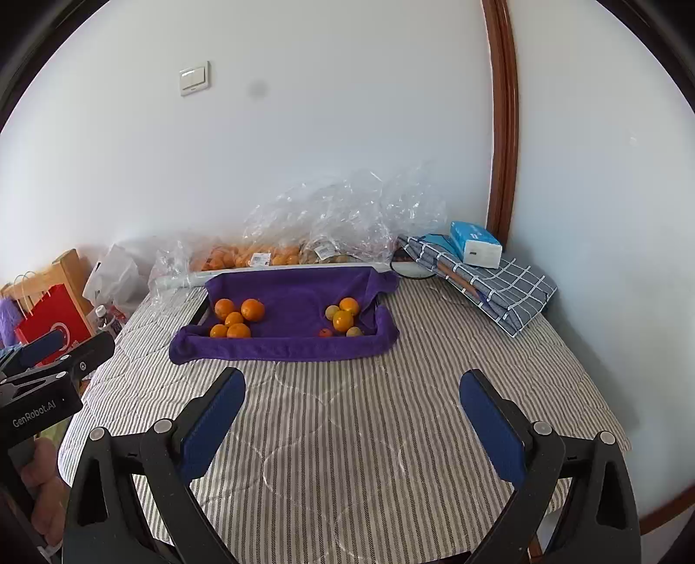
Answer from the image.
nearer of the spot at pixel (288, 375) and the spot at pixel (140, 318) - The spot at pixel (288, 375)
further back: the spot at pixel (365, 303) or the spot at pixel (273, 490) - The spot at pixel (365, 303)
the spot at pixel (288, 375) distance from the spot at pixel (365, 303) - 0.180 metres
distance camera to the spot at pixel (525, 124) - 0.475 metres
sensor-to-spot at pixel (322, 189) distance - 0.614 metres
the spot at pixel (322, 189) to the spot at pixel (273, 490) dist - 0.611 metres
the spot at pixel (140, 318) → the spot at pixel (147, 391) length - 0.241 metres
